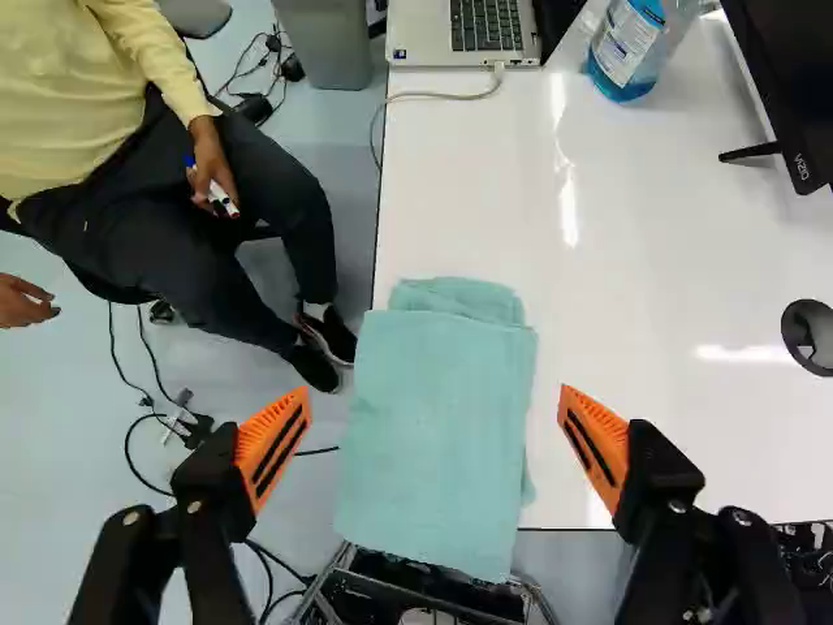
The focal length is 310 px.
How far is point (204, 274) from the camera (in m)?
0.606
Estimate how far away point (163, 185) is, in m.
0.603
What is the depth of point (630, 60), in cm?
37.9
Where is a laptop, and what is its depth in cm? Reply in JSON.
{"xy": [482, 29], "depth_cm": 45.0}
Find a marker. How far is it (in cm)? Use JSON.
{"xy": [223, 197], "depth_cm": 59.5}
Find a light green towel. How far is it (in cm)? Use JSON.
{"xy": [440, 416], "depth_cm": 30.3}
